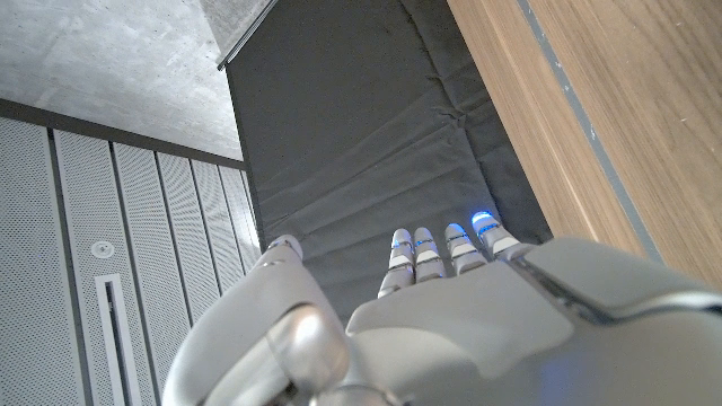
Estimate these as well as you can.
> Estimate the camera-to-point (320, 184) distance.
~835 millimetres
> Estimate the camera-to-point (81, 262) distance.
~1020 millimetres
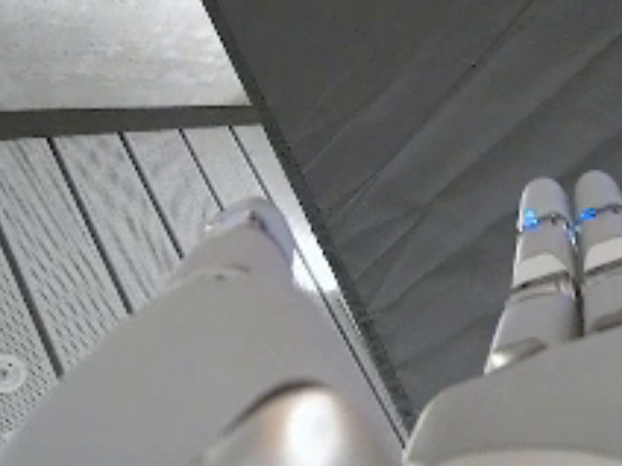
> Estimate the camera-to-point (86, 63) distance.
~1777 millimetres
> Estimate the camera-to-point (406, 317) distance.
~962 millimetres
